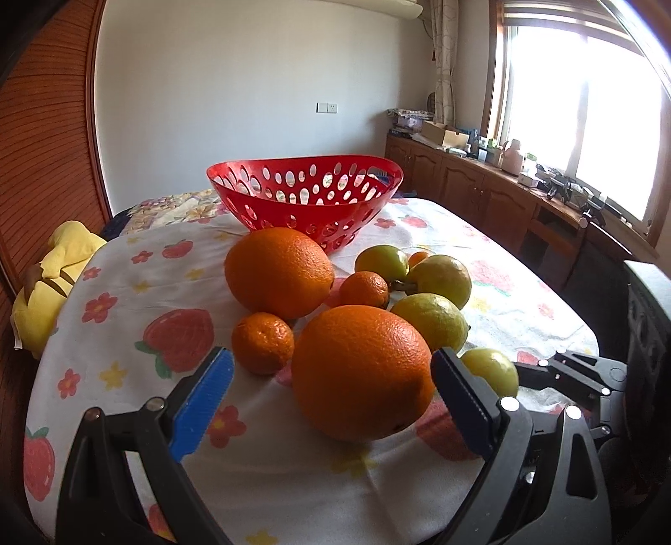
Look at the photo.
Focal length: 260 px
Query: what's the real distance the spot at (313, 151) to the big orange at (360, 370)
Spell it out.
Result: Two hundred sixteen centimetres.
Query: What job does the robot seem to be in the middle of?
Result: Probably picking up fruit to put in the basket
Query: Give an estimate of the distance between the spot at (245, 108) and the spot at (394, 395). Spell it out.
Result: Two hundred eight centimetres.
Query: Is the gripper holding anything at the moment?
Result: No, its jaws are open and empty
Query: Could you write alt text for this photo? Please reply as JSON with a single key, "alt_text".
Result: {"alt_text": "An open black gripper reaches toward oranges and green fruit on a strawberry-patterned tablecloth, with a red perforated basket behind them and a bright window to the right."}
